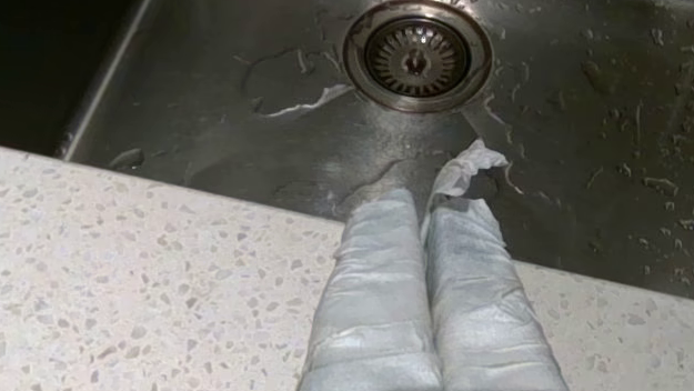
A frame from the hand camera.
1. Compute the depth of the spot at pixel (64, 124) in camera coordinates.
55 centimeters
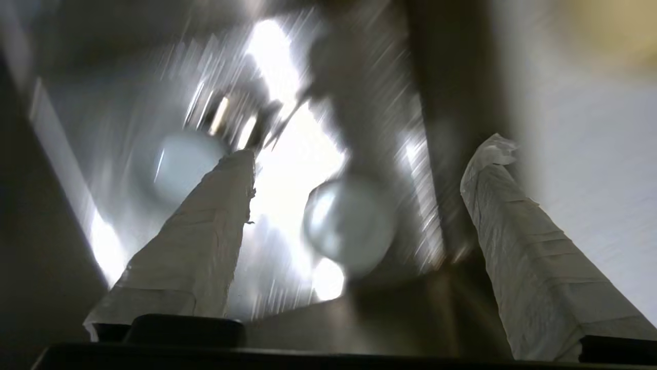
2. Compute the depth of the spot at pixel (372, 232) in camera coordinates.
46 centimeters
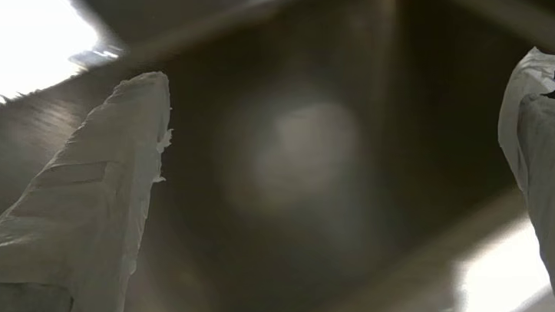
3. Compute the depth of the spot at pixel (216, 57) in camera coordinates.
32 centimeters
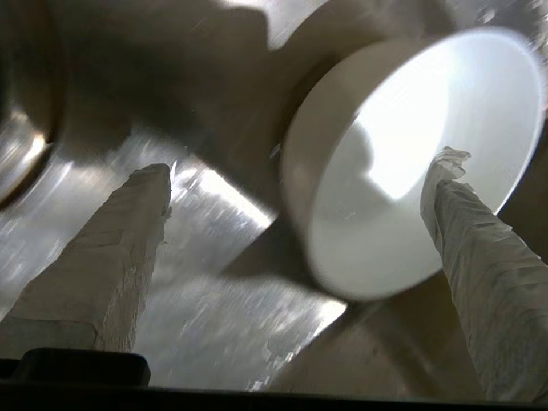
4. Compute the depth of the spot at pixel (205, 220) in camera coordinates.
18 centimeters
